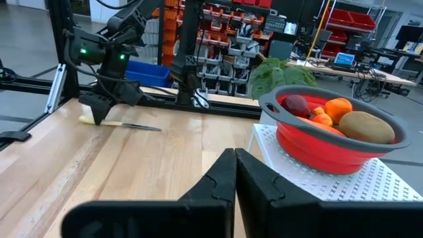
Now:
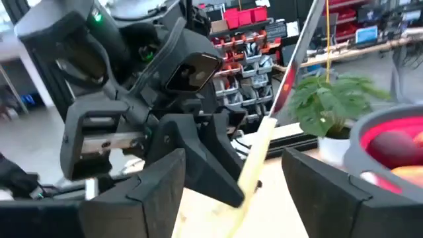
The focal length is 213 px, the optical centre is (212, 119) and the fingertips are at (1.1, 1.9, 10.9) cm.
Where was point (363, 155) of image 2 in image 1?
[275, 102]
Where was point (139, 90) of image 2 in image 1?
out of view
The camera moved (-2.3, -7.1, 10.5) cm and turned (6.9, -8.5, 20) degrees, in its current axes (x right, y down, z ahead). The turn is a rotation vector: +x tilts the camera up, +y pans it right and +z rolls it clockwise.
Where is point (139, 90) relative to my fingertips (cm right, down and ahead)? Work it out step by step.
In image 1: out of view, so can't triangulate
Estimated depth ≈ 18.5 cm
Right of the camera = (x - centre x) · depth / focal length = (139 - 212) · 18.5 / 213 = -6.3 cm
Down from the camera = (y - centre y) · depth / focal length = (90 - 119) · 18.5 / 213 = -2.5 cm
Offset = (right, down, depth) - fingertips = (-6.3, -2.5, 18.5) - (1.1, 1.9, 10.9) = (-7.4, -4.4, 7.6) cm
Between the fingers? no
